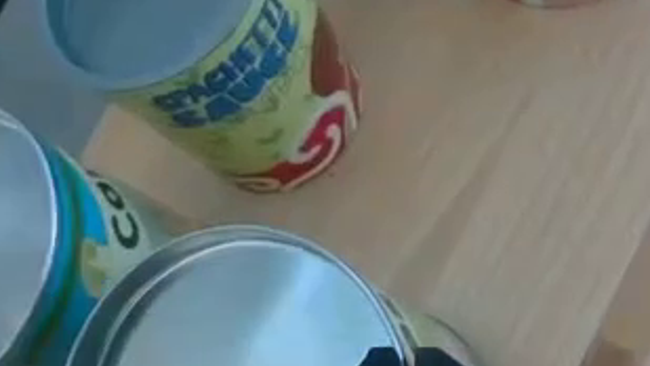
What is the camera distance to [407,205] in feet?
0.739

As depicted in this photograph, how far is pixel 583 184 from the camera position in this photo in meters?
0.209

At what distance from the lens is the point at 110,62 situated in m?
0.177

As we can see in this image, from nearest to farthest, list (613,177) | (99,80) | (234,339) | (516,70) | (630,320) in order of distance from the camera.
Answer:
(234,339)
(99,80)
(613,177)
(516,70)
(630,320)

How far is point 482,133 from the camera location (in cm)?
22.5

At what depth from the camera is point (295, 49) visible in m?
0.190

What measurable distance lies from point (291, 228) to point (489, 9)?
0.331 ft

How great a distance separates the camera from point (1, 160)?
0.158 metres

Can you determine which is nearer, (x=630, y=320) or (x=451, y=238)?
(x=451, y=238)

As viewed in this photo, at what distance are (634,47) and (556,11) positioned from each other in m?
0.028

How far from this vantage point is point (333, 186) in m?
0.237

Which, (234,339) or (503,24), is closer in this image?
(234,339)

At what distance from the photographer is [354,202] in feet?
0.761

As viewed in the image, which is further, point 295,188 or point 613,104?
point 295,188

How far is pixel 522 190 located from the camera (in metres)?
0.215

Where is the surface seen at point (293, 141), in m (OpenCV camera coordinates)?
(-0.010, -0.012, 0.214)

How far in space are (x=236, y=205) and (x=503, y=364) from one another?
0.355ft

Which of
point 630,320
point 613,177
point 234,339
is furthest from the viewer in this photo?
point 630,320

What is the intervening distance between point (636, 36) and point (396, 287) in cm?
11.0

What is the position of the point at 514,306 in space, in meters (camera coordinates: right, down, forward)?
(0.058, 0.038, 0.204)

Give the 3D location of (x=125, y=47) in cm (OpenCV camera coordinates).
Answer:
(-5.0, -3.4, 17.7)

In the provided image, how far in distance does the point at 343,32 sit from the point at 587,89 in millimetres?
88

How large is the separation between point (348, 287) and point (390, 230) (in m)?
0.109
